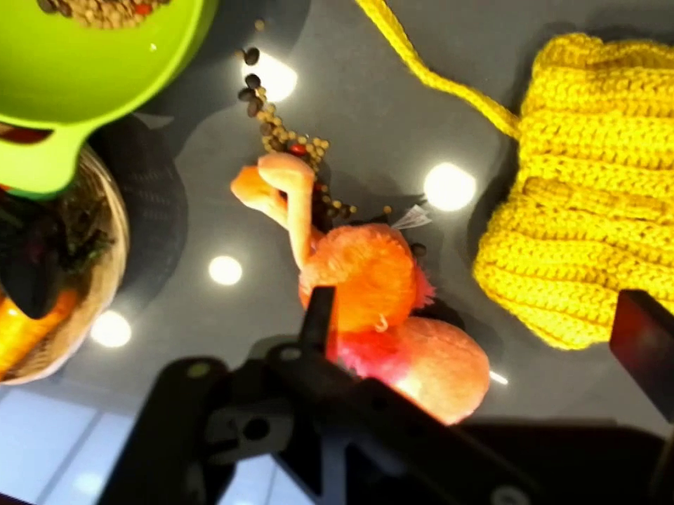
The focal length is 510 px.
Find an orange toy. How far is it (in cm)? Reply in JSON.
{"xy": [412, 351], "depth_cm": 34.2}
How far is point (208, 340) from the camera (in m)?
0.43
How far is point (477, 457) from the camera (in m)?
0.08
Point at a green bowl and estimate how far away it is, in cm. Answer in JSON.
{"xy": [47, 74], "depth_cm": 29.2}
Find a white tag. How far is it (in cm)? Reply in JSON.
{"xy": [415, 218], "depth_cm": 36.3}
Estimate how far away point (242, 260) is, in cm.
39.2
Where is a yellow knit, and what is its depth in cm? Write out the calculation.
Location: (633, 125)
Endpoints: (537, 333), (572, 33)
Apparent span = sqrt((572 - 537)**2 + (333 - 33)**2) = 302 px
Physical span ~ 18.8 cm
Distance from the camera = focal length * physical span / apparent span = 510 * 18.8 / 302 = 31.7 cm
